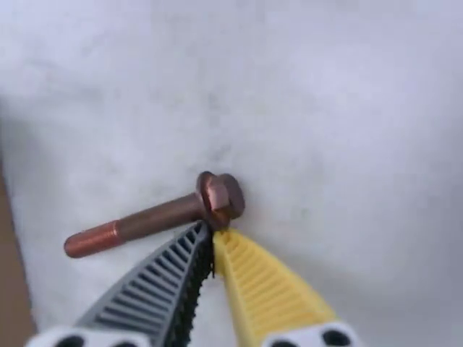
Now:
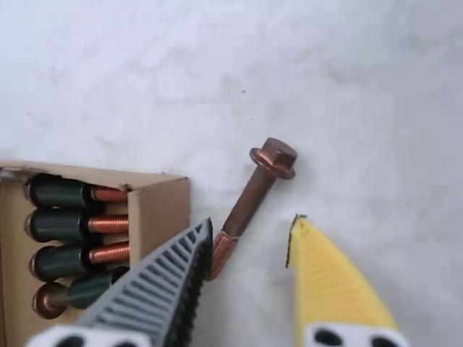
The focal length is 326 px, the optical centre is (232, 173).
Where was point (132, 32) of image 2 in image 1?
out of view
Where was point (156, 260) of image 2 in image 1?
on the gripper
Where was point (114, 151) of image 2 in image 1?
out of view
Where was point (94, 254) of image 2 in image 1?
out of view
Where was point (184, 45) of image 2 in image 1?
out of view
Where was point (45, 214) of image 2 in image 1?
out of view
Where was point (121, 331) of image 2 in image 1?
on the gripper
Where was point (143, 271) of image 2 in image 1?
on the gripper
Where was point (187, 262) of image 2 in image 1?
on the gripper
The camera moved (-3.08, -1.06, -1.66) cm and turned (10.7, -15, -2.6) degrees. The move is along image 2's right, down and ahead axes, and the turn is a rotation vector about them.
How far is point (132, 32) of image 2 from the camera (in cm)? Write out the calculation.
Same point in image 1: out of view, so can't triangulate
Depth ≈ 16.4 cm
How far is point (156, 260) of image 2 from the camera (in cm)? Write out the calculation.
Same point in image 1: it moves with the camera, so can't triangulate
Depth ≈ 10.5 cm
